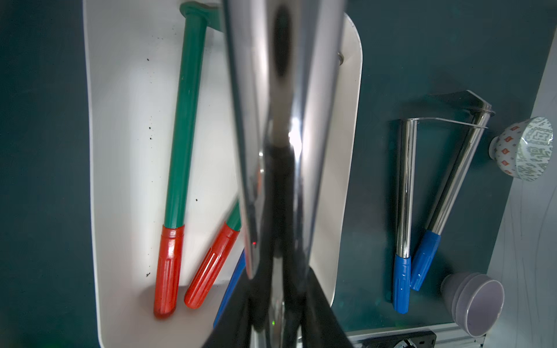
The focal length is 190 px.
1. How far is the point at (x=202, y=275) from where the picture was taken? (Unit: inches) Digits only.
10.1
2. Given the point at (x=435, y=106) and the point at (x=66, y=208), return the one farther from the camera.
point at (x=435, y=106)
3. Estimate how far from the lens the point at (x=182, y=271) is. (Unit: inches) Digits only.
10.2
4. depth of the point at (x=157, y=293)
(Unit: inches) Digits only.
9.3
5. Distance of the point at (x=70, y=304) from the lens? (Unit: inches) Digits only.
9.1
6. How far is the point at (x=467, y=318) from me, looking through this camera? (Unit: inches) Digits only.
14.5
